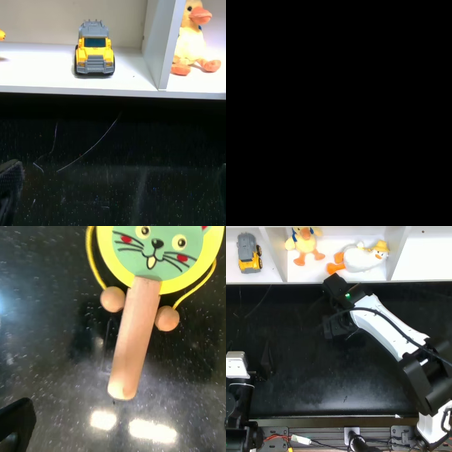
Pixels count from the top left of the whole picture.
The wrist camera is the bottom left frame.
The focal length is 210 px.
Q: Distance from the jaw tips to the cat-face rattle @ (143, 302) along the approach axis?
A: It's 1.1 centimeters.
